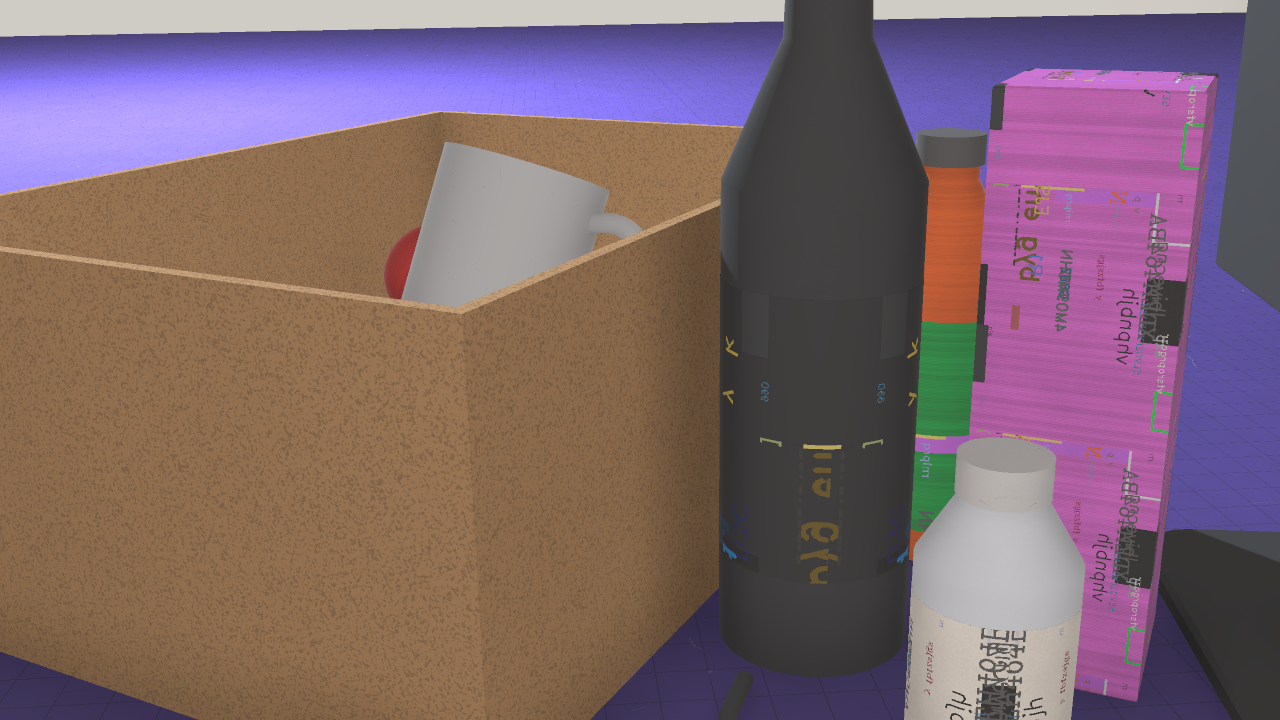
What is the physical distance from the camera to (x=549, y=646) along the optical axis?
438mm

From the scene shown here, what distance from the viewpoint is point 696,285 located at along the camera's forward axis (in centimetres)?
50.7

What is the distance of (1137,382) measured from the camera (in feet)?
1.46

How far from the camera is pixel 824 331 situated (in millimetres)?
456

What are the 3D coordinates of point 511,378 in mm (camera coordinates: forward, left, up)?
(395, 39, -6)

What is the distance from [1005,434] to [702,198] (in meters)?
0.33

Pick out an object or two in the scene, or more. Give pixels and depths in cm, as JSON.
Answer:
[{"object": "bottle", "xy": [995, 594], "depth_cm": 39.1}]

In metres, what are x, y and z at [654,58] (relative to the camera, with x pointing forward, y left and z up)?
(3.312, -0.037, 0.771)

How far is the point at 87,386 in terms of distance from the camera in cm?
45.3

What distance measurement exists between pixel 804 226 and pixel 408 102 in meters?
2.08

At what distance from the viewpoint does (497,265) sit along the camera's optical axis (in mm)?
592

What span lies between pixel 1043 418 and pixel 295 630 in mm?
271

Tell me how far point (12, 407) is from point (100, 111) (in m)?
2.08

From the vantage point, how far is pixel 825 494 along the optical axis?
475 millimetres

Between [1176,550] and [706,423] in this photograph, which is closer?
[706,423]

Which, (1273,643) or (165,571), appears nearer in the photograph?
(165,571)

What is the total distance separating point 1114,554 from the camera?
1.527 ft

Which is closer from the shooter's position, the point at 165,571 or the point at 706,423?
the point at 165,571
